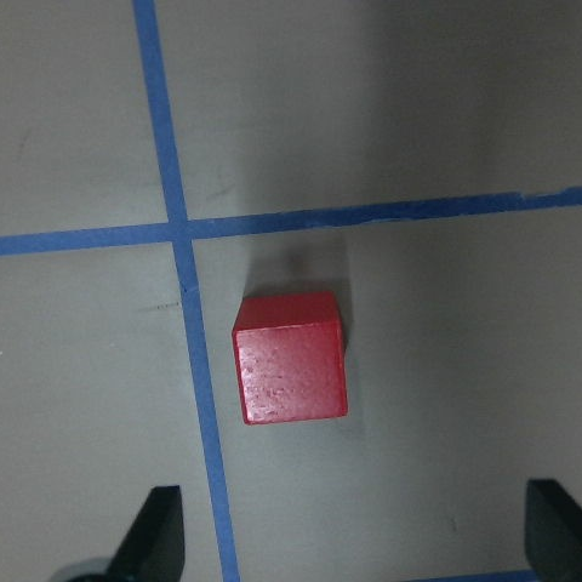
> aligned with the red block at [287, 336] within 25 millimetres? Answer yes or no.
no
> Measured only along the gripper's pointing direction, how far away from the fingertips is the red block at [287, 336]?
63 millimetres
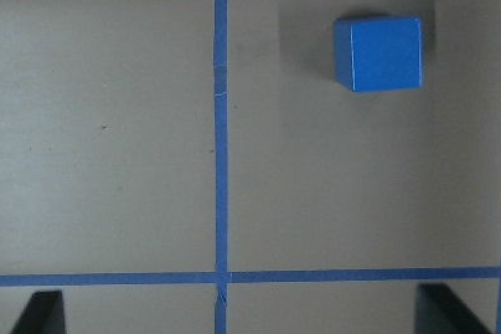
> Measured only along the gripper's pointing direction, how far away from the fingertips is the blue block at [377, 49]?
247 millimetres
